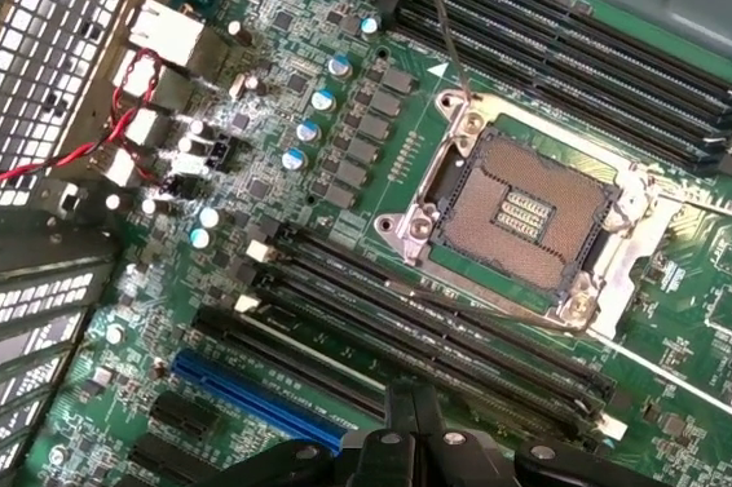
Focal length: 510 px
Give your best guess for how wide the open CPU socket at (x=523, y=211) is.
A) 3.4 inches
B) 1.7 inches
A) 3.4 inches
Let me know the depth of the open CPU socket at (x=523, y=211).
A) 22.0 inches
B) 36.5 inches
C) 13.3 inches
D) 8.1 inches
D) 8.1 inches
